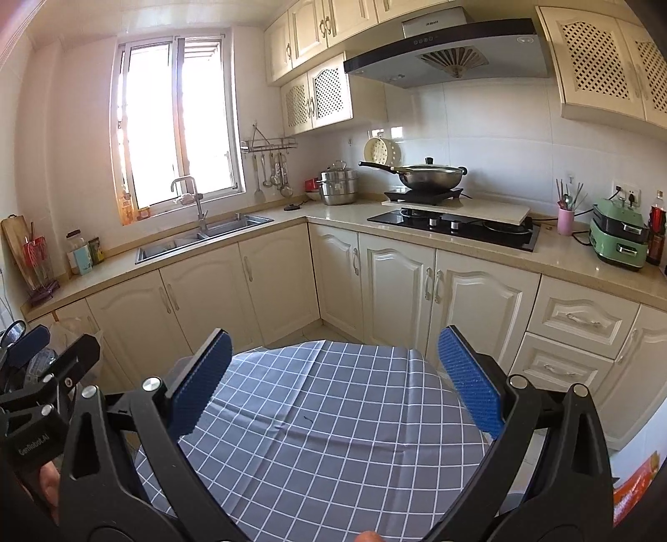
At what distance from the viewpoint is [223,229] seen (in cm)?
144.7

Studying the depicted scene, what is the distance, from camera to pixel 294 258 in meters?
1.475

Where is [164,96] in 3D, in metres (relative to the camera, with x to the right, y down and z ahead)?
(-1.226, -1.155, 1.260)

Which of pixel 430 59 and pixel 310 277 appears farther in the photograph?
pixel 310 277

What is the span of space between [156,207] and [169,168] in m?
0.291

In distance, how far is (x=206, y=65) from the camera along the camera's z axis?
1.390m

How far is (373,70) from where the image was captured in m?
0.976

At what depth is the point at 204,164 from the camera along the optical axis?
1.634 m

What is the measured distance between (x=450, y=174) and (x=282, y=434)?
1137mm

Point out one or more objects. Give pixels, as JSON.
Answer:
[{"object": "pink utensil cup", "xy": [566, 220]}]

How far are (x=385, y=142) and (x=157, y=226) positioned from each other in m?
1.590

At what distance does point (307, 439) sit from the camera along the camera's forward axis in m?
0.320

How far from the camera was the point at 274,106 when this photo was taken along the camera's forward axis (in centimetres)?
172.2

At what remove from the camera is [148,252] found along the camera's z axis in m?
1.203

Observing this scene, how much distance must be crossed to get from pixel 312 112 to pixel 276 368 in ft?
5.270

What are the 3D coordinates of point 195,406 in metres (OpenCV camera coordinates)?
(-0.051, 0.054, 0.071)

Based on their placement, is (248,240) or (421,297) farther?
(248,240)

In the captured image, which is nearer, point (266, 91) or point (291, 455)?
point (291, 455)
